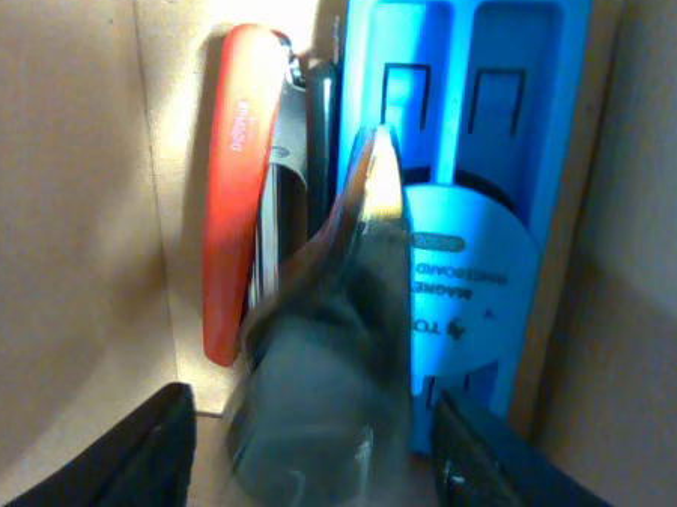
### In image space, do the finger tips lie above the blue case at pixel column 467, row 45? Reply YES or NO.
NO.

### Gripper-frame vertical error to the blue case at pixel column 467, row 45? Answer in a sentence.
Measured in the wrist cam image, the blue case's vertical distance from the end effector's aim line is 2.5 inches up.

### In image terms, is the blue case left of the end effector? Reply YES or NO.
NO

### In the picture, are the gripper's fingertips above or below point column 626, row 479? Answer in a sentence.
In the picture, the gripper's fingertips are above point column 626, row 479.

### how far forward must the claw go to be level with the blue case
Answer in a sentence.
The forward offset of the blue case from the gripper's fingertips along the approach axis is 1.8 inches.

